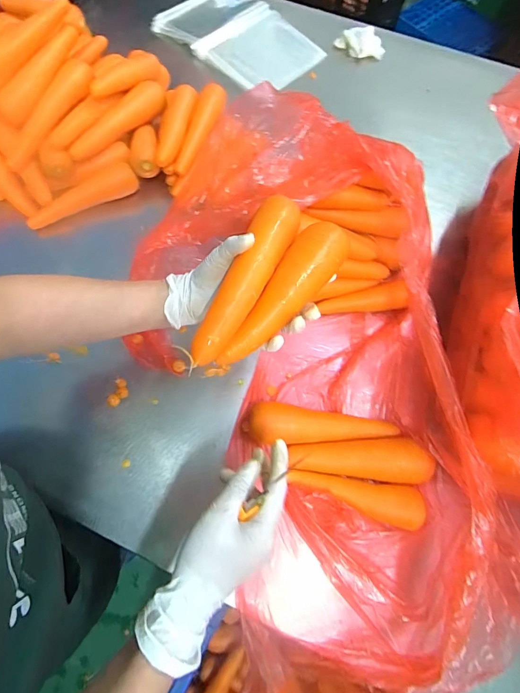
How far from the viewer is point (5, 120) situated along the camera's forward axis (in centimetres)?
48.1

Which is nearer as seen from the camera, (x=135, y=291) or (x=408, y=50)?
(x=135, y=291)

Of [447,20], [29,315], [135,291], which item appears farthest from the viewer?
[447,20]

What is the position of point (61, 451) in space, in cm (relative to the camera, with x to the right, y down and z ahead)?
(-25.2, 12.8, 45.3)

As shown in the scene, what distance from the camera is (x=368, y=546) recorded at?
440 mm

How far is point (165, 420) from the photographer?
1.543 ft

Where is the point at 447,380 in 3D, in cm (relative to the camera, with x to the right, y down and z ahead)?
(20.4, 3.3, 40.1)

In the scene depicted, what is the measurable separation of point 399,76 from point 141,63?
537 millimetres

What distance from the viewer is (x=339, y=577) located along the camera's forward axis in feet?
1.361

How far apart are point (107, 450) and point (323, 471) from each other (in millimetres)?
269

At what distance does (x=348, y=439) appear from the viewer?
45.7cm

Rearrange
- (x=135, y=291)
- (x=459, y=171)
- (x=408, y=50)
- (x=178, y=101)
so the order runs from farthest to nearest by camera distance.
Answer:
(x=408, y=50) → (x=459, y=171) → (x=178, y=101) → (x=135, y=291)

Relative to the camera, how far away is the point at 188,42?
26.57 inches

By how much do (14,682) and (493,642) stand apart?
0.423 m

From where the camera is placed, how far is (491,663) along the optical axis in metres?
0.387

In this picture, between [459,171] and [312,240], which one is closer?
[312,240]

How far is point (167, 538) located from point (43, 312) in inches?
11.54

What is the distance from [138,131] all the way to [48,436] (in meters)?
0.502

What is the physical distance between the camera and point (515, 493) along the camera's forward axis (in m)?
0.418

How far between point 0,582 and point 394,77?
39.14 inches

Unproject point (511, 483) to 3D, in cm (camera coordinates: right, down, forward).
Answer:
(27.2, 14.4, 41.3)

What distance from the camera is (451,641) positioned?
35.9 centimetres

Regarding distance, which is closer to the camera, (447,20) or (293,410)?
(293,410)
